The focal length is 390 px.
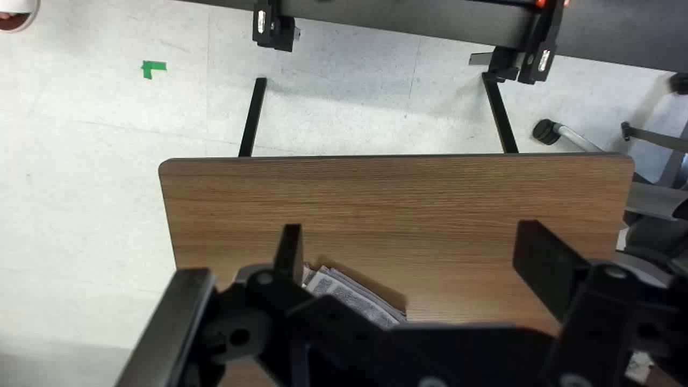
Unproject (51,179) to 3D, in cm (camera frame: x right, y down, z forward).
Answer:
(-104.8, -5.7, 141.0)

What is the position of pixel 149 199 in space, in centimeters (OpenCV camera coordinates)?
(-70.1, 1.4, 141.6)

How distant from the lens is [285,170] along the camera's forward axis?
0.538 m

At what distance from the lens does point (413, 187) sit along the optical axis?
530 mm

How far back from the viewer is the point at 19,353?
5.641 ft

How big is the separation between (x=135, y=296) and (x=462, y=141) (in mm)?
1361

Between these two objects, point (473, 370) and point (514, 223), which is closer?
point (473, 370)

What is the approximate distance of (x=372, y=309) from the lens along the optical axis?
57.0cm

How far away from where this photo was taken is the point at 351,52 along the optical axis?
1.186 metres

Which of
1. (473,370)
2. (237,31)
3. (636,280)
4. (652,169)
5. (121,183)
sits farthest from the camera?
(121,183)

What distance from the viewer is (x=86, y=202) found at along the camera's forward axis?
4.709 ft

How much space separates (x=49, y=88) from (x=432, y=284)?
1.403m

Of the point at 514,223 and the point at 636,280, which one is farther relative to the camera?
the point at 514,223

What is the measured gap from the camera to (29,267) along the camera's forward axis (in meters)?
1.539

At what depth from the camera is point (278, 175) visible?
1.776 ft

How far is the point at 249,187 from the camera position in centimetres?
55.1

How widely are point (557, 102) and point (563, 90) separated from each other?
36 mm

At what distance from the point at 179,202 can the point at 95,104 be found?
1004mm

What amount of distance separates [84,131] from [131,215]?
324mm

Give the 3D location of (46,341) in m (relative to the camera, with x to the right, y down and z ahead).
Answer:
(-1.268, 0.623, 1.679)

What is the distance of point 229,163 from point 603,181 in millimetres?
492

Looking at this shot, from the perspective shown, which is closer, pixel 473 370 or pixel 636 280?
pixel 473 370

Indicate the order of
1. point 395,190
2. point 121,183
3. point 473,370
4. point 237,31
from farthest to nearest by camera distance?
point 121,183 → point 237,31 → point 395,190 → point 473,370
